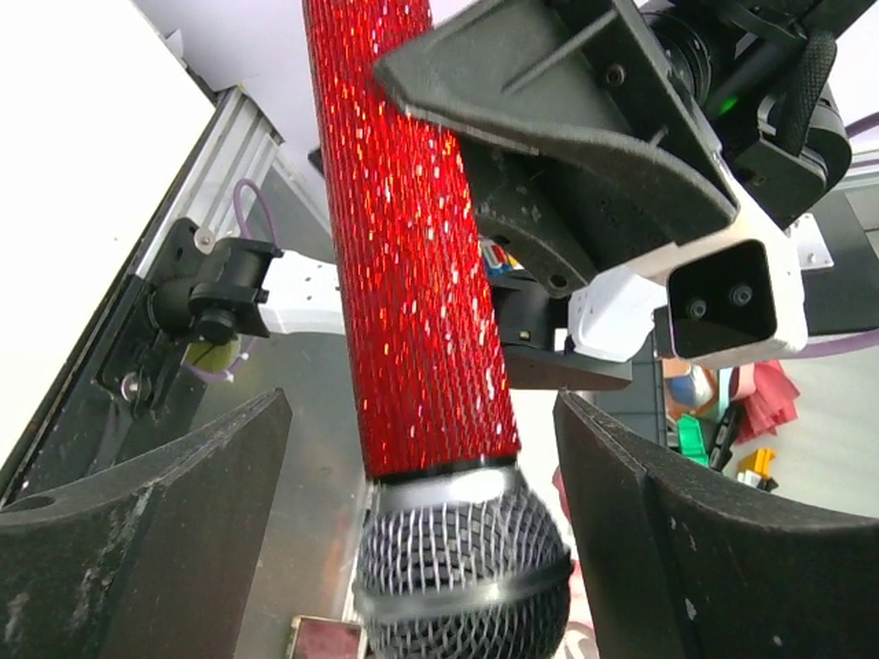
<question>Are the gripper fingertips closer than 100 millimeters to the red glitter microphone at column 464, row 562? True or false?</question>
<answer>True.</answer>
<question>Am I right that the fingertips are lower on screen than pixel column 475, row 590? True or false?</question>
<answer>False.</answer>
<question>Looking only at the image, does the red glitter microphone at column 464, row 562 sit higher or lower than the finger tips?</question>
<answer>Lower.</answer>
